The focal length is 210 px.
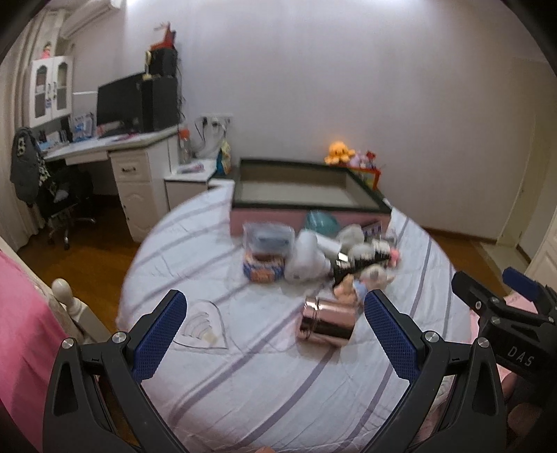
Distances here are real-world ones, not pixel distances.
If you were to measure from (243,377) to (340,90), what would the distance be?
158.5 centimetres

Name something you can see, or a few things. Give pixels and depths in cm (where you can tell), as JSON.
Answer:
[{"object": "black chair", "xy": [65, 206]}, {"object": "clear plastic case", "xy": [267, 238]}, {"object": "rose-gold metal cup", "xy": [326, 322], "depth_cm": 18.2}, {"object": "teal bowl", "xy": [321, 222], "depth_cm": 31.4}, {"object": "monitor", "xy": [118, 104], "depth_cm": 110.4}, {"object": "bedpost", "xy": [64, 289]}]

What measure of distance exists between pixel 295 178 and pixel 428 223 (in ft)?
6.218

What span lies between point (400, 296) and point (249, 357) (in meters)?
0.214

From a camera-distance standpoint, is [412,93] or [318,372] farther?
[412,93]

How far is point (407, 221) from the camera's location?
424 millimetres

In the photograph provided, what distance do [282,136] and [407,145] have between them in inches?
38.96

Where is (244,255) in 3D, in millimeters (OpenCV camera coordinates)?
(-41, 37, 298)

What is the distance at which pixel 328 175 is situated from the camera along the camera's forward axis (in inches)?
21.09

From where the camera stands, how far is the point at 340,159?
1.293 m

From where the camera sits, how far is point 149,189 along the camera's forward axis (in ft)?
3.620

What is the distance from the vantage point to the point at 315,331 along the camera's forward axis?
183mm

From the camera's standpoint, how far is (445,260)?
316mm

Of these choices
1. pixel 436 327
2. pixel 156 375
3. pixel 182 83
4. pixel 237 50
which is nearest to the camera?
pixel 156 375

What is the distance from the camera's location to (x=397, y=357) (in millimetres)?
67

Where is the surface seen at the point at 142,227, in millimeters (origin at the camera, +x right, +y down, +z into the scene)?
(-888, -10, 1263)

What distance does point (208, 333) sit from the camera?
0.629ft

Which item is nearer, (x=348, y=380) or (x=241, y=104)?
(x=348, y=380)
